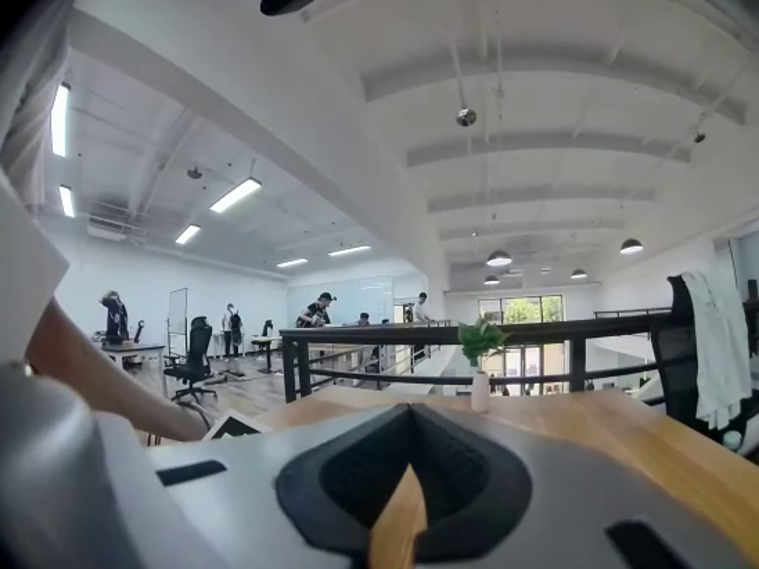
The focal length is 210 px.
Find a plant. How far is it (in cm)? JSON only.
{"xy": [482, 337], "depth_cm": 55.8}
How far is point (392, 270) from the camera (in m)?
5.690
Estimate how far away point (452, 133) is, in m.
2.637
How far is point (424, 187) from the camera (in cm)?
400.3
